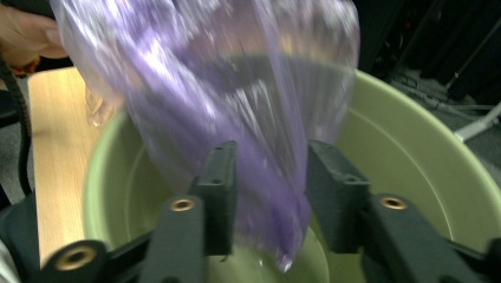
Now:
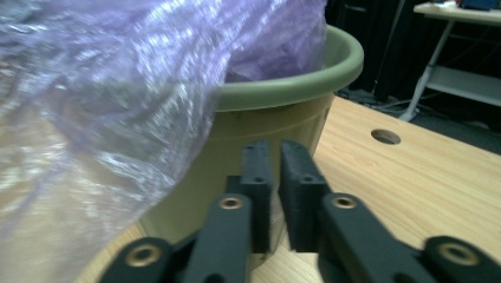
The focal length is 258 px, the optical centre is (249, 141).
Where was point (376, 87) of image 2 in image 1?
[454, 82]
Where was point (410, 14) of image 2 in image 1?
out of view
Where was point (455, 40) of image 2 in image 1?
out of view
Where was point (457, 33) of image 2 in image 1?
out of view
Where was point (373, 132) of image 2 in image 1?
hidden
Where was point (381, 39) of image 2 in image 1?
[484, 25]
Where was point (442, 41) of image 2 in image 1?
out of view
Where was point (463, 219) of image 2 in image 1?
out of view
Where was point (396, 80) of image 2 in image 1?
[483, 80]
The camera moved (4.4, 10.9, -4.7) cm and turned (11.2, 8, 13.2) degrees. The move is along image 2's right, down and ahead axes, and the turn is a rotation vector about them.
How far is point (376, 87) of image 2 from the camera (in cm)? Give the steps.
In image 1: (454, 82)
Lens distortion: small
Corrected for the turn = (454, 82) rotated by (-11.2, -8, -13.2) degrees = (384, 100)
Disparity in y = 100 − 87 = 13 px
Pixels from centre = 100 − 141 = -41 px
Depth = (focal length × move down − pixels from centre × move ahead) / disparity = (258 × 10.9 − (-41) × (-4.7)) / 13 = (2812.2 − 192.7) / 13 = 2619.5 / 13 = 201.5 cm
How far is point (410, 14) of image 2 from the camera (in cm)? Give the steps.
In image 1: out of view, so can't triangulate
Depth by eye ≈ 169.9 cm
